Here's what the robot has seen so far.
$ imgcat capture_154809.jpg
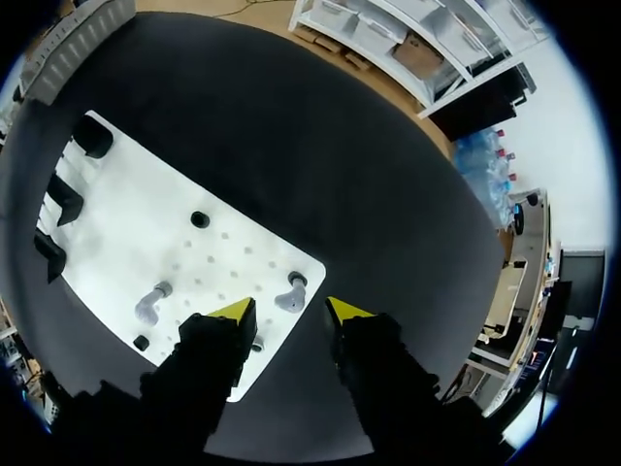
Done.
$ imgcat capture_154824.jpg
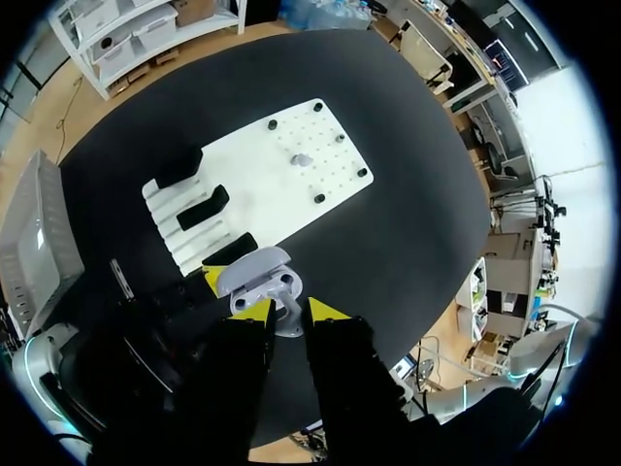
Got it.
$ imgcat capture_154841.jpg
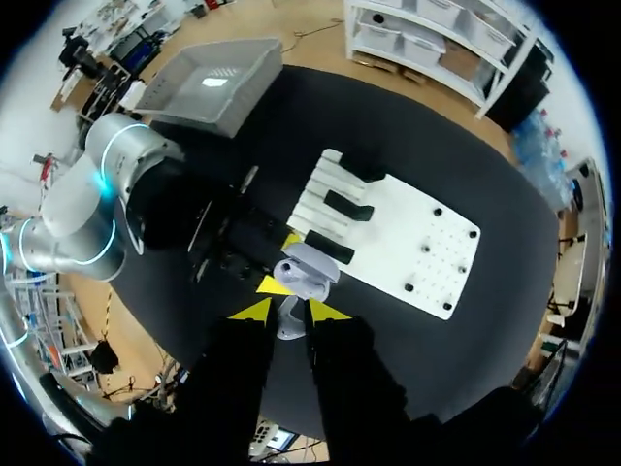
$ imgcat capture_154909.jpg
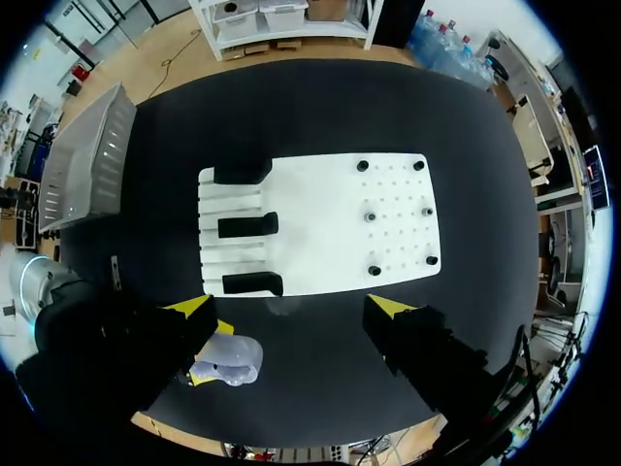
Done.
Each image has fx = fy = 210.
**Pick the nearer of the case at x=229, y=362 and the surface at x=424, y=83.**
the case at x=229, y=362

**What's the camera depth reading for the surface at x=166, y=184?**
23.7cm

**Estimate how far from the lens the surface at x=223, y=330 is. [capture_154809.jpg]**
6.7cm

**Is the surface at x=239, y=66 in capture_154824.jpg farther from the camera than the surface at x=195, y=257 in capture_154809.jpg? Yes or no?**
yes

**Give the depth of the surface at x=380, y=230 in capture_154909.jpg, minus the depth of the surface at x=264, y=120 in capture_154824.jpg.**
-3.5cm

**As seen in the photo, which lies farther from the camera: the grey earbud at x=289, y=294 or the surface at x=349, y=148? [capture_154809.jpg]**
the surface at x=349, y=148

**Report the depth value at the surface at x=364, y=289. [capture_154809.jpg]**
16.4cm

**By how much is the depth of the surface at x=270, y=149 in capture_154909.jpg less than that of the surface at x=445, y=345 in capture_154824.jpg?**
101.3cm

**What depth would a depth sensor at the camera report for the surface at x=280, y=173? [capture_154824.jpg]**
25.7cm

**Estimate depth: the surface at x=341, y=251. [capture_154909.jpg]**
22.0cm

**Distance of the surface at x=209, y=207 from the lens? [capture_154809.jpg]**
13.5cm

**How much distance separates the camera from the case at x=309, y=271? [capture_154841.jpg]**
16.3cm

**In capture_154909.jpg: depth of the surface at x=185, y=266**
22.8cm

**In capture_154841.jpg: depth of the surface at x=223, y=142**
34.2cm

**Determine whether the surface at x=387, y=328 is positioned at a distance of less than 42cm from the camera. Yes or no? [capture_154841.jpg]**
yes

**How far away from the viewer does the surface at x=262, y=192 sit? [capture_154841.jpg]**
31.4cm

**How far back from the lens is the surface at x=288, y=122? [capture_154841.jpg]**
32.6cm

